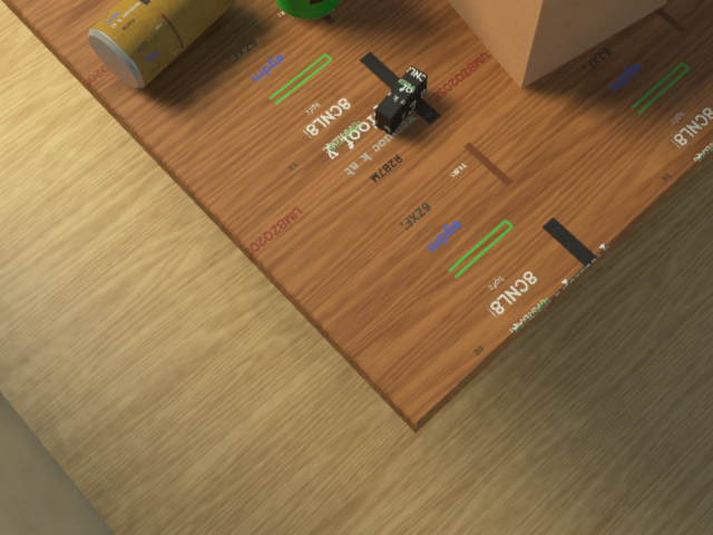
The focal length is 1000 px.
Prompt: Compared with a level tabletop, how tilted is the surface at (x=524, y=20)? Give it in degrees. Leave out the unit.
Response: 90

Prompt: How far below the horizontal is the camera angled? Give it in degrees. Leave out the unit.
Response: 68

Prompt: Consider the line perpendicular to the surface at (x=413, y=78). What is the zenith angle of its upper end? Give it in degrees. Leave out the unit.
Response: 1

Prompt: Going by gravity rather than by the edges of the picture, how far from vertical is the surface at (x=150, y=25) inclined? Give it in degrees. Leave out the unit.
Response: 59

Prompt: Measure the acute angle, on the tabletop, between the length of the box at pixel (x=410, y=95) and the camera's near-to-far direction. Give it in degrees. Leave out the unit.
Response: 39

